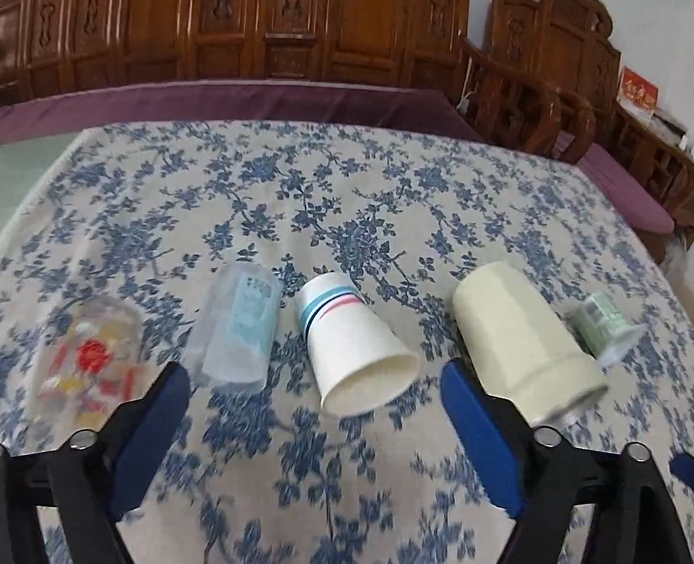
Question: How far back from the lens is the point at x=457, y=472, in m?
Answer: 0.228 metres

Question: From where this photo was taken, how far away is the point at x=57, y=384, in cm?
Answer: 15.6 centimetres

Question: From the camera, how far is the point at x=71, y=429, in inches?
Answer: 7.4 inches

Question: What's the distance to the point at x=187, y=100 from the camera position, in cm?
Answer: 84.2 centimetres

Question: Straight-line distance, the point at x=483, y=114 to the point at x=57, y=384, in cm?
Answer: 109.7 centimetres

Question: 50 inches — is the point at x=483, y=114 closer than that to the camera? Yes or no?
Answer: Yes

